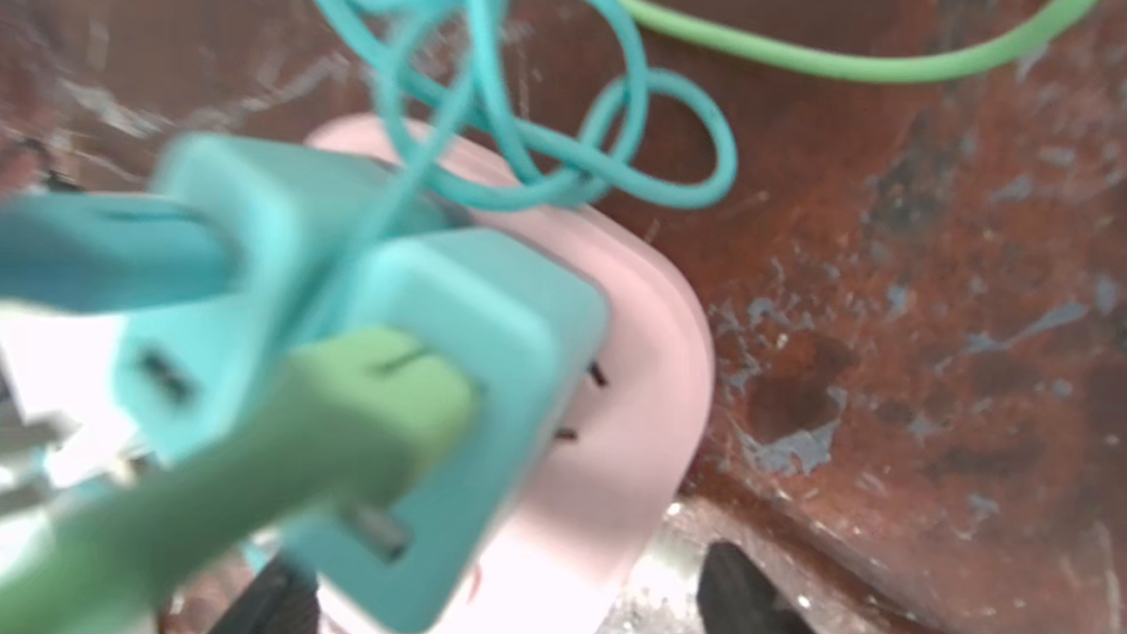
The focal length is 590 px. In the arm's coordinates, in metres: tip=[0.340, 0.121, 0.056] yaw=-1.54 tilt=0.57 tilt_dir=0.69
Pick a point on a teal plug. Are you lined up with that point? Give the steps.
Teal plug: at (284, 197)
Going straight down, the gripper lands at: (530, 515)
Offset right in the image ≈ -0.014 m
Offset up in the image ≈ 0.055 m
Image right, in the arm's axes = (cos(yaw), sin(yaw)) = (cos(-1.54), sin(-1.54)) = (0.031, -1.000)
Image up, in the arm's axes = (-sin(yaw), cos(yaw)) = (1.000, 0.031)
Move = offset right × image right + offset up × image up = -0.014 × (0.031, -1.000) + 0.055 × (1.000, 0.031) = (0.055, 0.016) m
New position = tip + move = (0.340, 0.121) + (0.055, 0.016) = (0.395, 0.137) m
Distance to move = √(0.055² + 0.016²) = 0.057 m
Lined up (within 0.02 m)? 0.057 ≥ 0.02, so no
